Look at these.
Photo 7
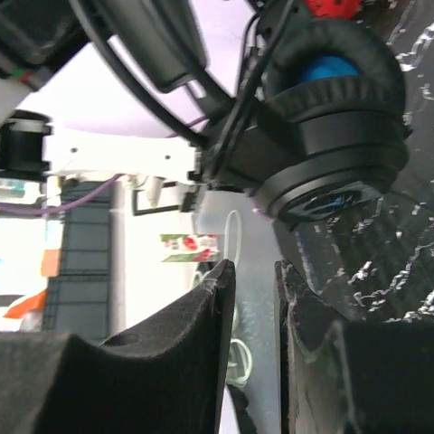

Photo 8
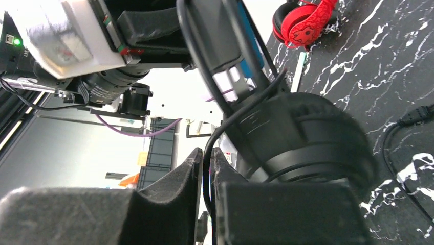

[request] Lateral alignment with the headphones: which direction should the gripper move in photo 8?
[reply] right
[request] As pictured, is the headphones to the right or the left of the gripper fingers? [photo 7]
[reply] right
